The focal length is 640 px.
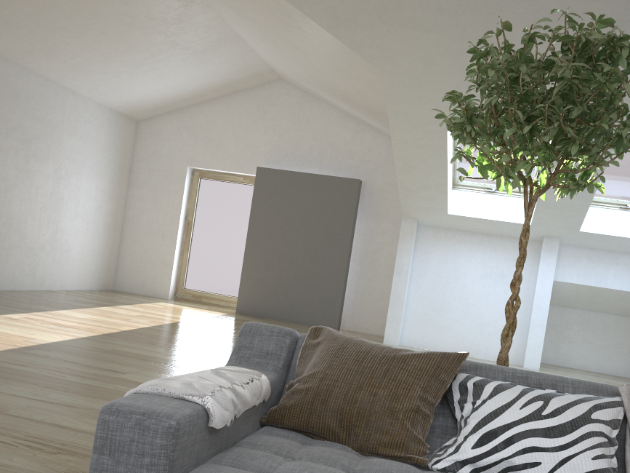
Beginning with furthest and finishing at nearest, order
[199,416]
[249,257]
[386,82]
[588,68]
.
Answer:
[249,257] > [386,82] > [588,68] > [199,416]

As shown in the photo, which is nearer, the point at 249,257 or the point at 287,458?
the point at 287,458

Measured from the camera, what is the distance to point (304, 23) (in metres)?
5.98

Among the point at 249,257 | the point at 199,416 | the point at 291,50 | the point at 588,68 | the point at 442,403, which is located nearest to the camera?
the point at 199,416

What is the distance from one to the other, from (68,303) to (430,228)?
4.69 m

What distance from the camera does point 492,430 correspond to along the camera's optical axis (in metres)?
1.74

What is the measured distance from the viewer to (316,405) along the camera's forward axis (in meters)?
1.92

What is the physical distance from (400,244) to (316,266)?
1549mm

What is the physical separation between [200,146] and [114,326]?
4.60 m

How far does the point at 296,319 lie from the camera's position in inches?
378

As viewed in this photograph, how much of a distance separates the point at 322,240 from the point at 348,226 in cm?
44

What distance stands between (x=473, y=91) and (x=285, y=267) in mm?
4563

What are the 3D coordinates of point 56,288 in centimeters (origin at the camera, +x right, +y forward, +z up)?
(-366, 942, -75)

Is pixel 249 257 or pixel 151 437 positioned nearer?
pixel 151 437

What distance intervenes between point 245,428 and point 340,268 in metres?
7.64

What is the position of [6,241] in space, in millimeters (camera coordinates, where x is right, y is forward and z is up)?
(-3853, 8409, -83)

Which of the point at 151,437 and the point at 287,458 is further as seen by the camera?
the point at 287,458

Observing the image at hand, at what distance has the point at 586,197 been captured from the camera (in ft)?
23.2

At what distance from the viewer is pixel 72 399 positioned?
3557 millimetres

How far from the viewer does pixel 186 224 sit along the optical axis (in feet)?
35.3

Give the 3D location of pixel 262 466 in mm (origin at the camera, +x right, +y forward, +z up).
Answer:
(-132, 1597, -578)

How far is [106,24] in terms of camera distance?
776cm

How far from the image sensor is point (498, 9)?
5.05 m
